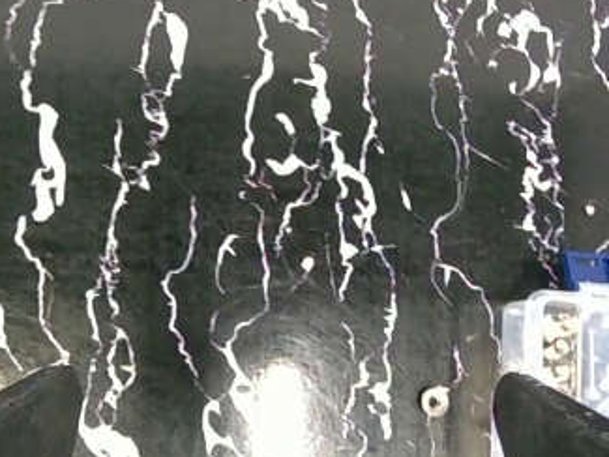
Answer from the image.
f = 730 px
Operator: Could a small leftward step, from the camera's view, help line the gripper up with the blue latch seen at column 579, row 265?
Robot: no
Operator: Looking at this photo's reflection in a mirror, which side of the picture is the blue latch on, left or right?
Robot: left
